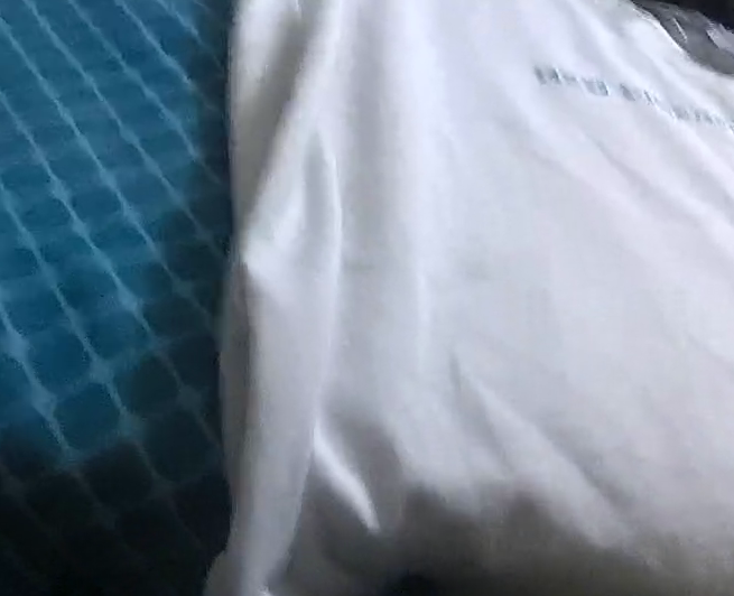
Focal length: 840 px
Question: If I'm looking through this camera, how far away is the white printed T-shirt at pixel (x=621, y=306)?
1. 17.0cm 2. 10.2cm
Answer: 1.

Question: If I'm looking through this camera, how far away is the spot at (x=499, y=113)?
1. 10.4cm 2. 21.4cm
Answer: 2.

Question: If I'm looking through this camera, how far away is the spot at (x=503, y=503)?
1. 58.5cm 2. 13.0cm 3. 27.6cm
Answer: 2.

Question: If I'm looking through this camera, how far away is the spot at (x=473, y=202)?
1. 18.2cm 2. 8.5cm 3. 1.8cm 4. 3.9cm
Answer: 1.

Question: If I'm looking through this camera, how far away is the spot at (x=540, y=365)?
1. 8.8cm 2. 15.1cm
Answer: 2.

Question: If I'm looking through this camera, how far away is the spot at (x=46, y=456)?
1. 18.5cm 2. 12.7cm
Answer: 2.

